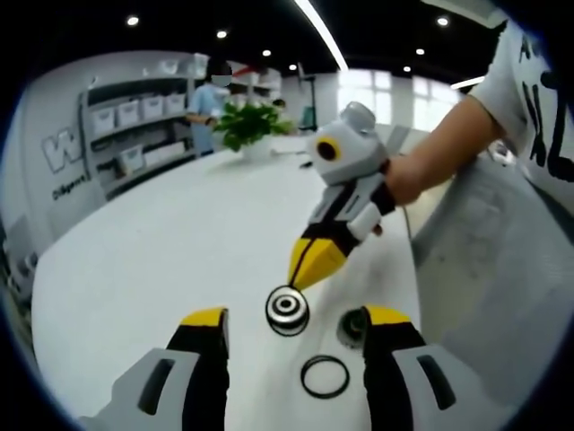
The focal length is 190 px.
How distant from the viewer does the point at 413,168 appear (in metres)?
0.197

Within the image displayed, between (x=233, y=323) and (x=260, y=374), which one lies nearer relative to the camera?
(x=260, y=374)

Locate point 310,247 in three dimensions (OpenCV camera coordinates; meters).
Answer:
(0.018, 0.024, 0.165)

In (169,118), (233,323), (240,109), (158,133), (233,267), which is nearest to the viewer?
(233,323)

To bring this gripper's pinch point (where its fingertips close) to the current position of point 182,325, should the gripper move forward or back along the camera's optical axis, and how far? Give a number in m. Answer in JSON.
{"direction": "back", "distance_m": 0.039}

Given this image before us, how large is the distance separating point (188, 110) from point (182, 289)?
182.0 centimetres

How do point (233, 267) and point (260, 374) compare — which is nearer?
point (260, 374)

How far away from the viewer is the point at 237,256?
0.956 ft

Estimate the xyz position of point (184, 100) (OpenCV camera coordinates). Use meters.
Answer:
(-1.336, -1.503, 1.768)

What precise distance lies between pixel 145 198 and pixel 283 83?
4978 mm

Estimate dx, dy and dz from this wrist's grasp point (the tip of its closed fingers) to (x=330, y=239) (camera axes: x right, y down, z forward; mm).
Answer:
(29, -43, 39)

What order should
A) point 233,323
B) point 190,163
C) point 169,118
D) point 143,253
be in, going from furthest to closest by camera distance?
point 169,118
point 190,163
point 143,253
point 233,323

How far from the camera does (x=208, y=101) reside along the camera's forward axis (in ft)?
4.730

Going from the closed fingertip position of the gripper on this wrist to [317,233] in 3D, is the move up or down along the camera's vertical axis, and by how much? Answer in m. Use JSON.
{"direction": "up", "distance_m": 0.045}

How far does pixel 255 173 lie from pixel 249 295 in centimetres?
55.0

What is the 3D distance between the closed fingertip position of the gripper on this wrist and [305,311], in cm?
8.1

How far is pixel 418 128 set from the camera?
348.9 centimetres

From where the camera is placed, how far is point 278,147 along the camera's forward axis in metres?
1.184

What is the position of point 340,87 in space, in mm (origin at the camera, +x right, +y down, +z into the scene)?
(1233, -3286, 3793)

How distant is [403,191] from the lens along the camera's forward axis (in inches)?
7.78

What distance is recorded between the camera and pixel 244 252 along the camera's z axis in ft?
0.980

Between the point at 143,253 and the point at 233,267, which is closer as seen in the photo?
the point at 233,267

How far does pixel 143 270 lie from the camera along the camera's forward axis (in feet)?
0.834

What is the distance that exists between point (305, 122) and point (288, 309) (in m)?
2.124

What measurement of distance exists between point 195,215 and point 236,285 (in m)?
0.262

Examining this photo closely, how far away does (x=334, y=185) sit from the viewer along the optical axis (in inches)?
8.81

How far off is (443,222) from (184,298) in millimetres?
409
